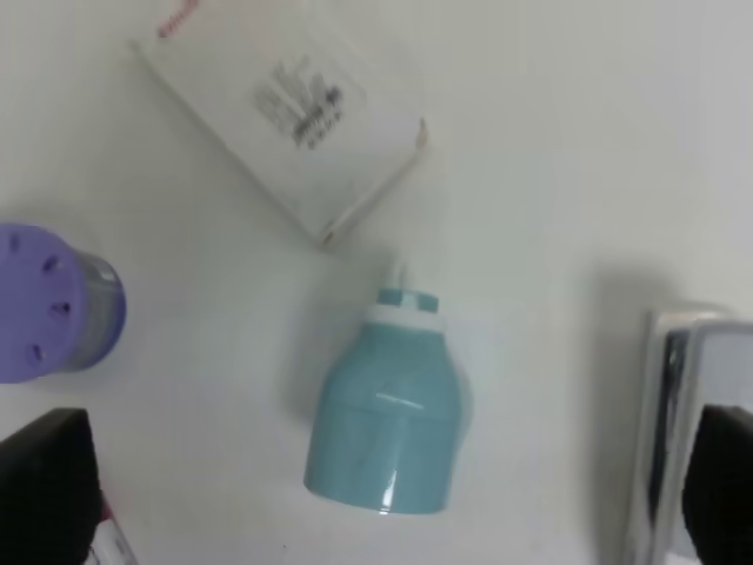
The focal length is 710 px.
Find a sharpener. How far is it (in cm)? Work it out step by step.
Pixel: (388, 425)
Edge pixels: (371, 509), (415, 291)
Span in pixels = √((415 - 371)² + (509 - 291)²) = 222 px
Real span ≈ 8.9 cm
Distance = focal length · real span / span in pixels = 710 · 8.9 / 222 = 28.5 cm
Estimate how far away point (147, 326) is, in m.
0.383
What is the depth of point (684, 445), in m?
0.272
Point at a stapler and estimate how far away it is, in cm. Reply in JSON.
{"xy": [682, 437], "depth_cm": 27.2}
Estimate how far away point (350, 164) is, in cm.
34.1
